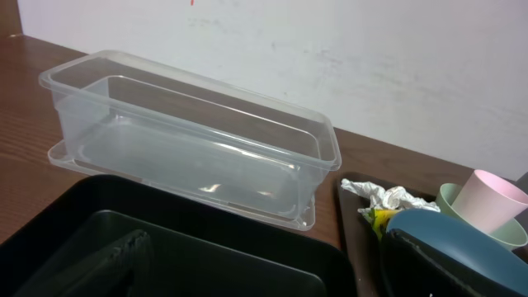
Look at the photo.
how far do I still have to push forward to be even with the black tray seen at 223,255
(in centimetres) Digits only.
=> 12.3
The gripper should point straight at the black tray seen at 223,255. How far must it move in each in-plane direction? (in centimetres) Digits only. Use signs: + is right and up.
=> [-4.2, -14.1]
